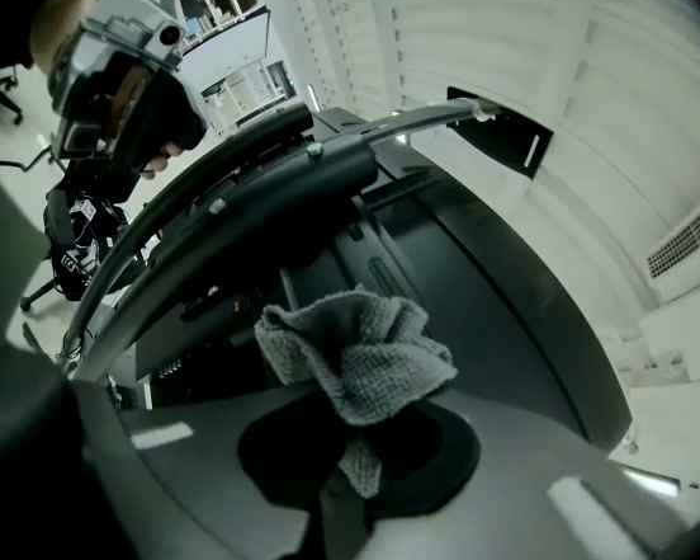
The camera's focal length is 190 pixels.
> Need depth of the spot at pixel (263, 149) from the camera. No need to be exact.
Approximately 10 inches
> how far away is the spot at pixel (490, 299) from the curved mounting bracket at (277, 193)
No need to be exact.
Approximately 9 inches
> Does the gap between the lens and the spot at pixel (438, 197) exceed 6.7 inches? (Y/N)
Y
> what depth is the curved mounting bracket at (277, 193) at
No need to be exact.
Approximately 5 inches
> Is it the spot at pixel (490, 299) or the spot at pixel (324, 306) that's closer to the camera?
The spot at pixel (324, 306)
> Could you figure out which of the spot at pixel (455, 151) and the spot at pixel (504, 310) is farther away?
The spot at pixel (455, 151)
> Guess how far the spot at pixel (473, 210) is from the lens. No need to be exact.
Approximately 10 inches
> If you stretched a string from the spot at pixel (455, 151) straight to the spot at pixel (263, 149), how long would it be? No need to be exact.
Approximately 79 inches
